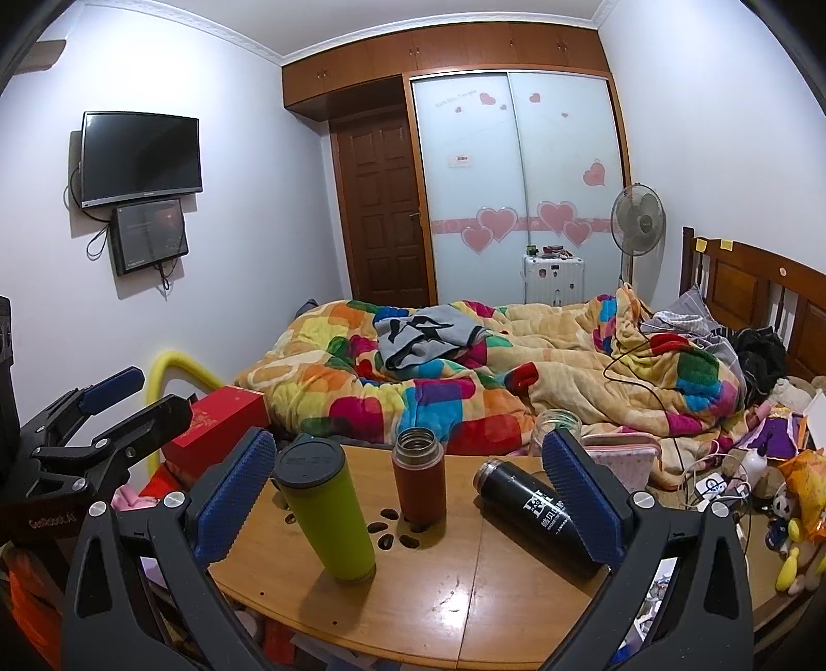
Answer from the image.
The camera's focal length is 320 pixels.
Estimate the camera's range to the brown flask.
[A] 123.6 centimetres [B] 79.9 centimetres [C] 51.6 centimetres [D] 33.4 centimetres
[D]
Before I do anything, I need to know how wide the brown flask is.
[A] 5.9 centimetres [B] 1.5 centimetres [C] 0.8 centimetres [D] 3.0 centimetres
[A]
Work out how far the black bottle is from the camera's viewpoint.
[A] 59.7 centimetres [B] 42.5 centimetres [C] 30.2 centimetres
[C]
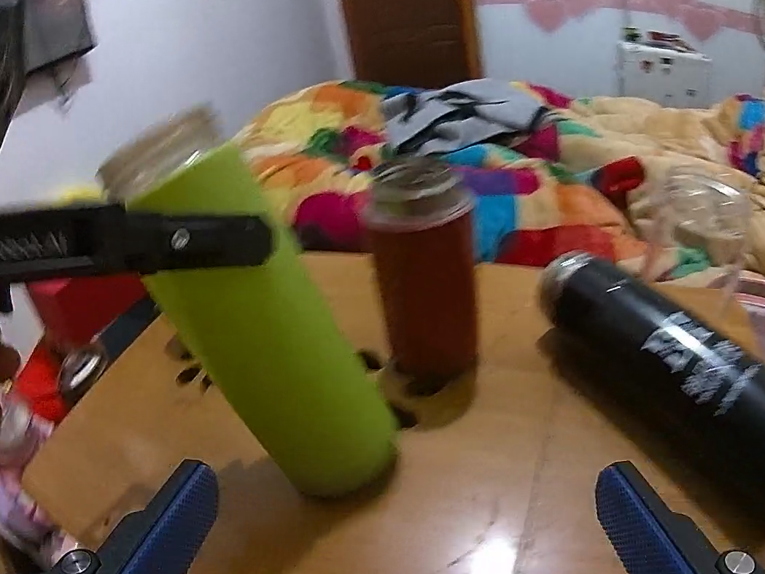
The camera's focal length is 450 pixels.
Estimate the camera's range to the cup.
[A] 28.4 centimetres [B] 17.0 centimetres [C] 6.1 centimetres [D] 10.2 centimetres
[B]
Work out how far the black bottle near 691,382 is from the camera's viewpoint.
[A] 2.5 centimetres [B] 9.6 centimetres [C] 18.8 centimetres [D] 4.9 centimetres
[C]
